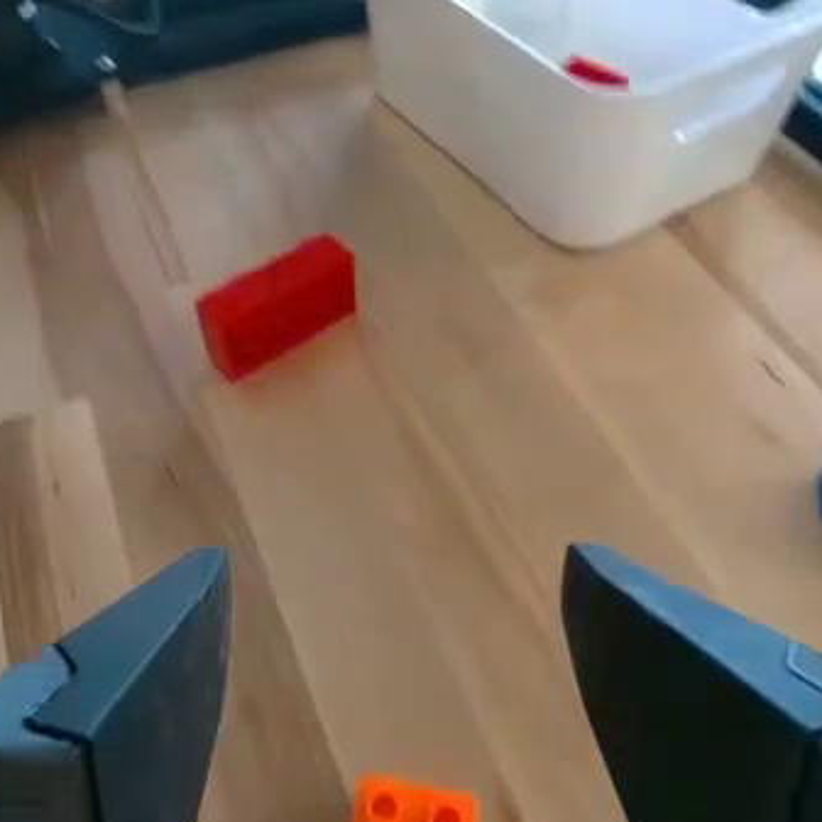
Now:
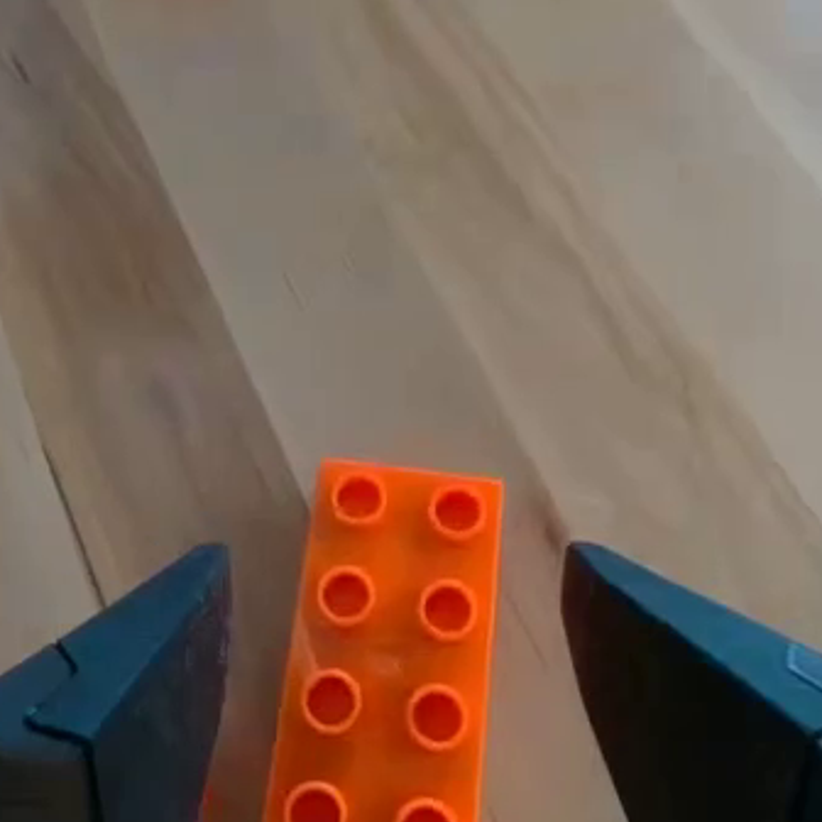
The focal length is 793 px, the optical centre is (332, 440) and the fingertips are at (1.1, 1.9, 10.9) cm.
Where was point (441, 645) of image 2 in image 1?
out of view
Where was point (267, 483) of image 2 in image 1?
[323, 780]
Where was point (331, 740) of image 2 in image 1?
out of view
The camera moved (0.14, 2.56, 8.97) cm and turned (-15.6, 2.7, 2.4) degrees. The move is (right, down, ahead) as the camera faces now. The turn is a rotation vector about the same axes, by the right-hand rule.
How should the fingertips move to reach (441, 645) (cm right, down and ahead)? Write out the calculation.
In image 1: out of view, so can't triangulate
Depth by eye ≈ 12.3 cm
Right of the camera = (x - centre x) * depth / focal length = (441 - 332) * 12.3 / 793 = 1.7 cm
Down from the camera = (y - centre y) * depth / focal length = (645 - 440) * 12.3 / 793 = 3.2 cm
Offset = (right, down, depth) - fingertips = (1.7, 3.2, 12.3) - (1.1, 1.9, 10.9) = (0.6, 1.3, 1.4) cm
Between the fingers? maybe
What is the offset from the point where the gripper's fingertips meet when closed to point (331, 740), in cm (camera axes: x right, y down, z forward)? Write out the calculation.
In image 1: out of view, so can't triangulate
Depth by eye ≈ 11.8 cm
Right of the camera = (x - centre x) * depth / focal length = (331 - 332) * 11.8 / 793 = 0.0 cm
Down from the camera = (y - centre y) * depth / focal length = (740 - 440) * 11.8 / 793 = 4.5 cm
Offset = (right, down, depth) - fingertips = (0.0, 4.5, 11.8) - (1.1, 1.9, 10.9) = (-1.1, 2.6, 0.9) cm
Between the fingers? no
